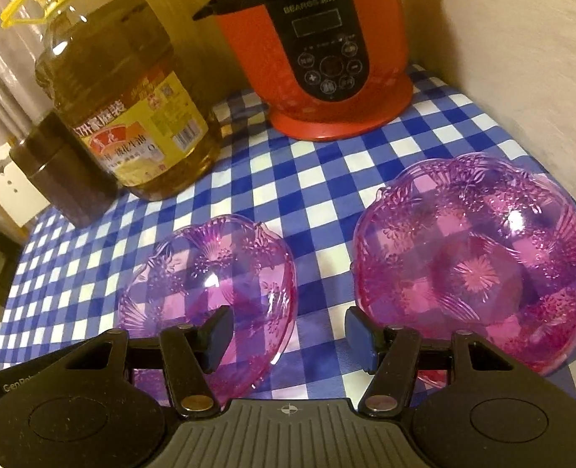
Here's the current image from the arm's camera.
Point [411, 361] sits 7.3 cm from the camera.
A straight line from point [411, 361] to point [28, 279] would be 64.8 cm long.
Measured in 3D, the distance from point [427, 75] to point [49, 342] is 67.2 cm.
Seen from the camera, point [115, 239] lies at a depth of 40.6 cm.
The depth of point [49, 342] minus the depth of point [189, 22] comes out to -6.3 cm.
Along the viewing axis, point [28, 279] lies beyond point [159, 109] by 11.9 cm.
